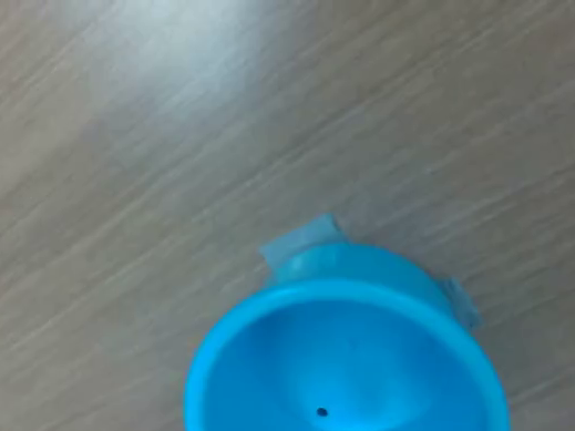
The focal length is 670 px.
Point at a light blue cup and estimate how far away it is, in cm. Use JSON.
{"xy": [234, 382], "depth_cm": 25.7}
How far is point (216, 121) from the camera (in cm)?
26.7
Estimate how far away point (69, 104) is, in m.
0.28
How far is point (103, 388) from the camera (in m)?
0.32
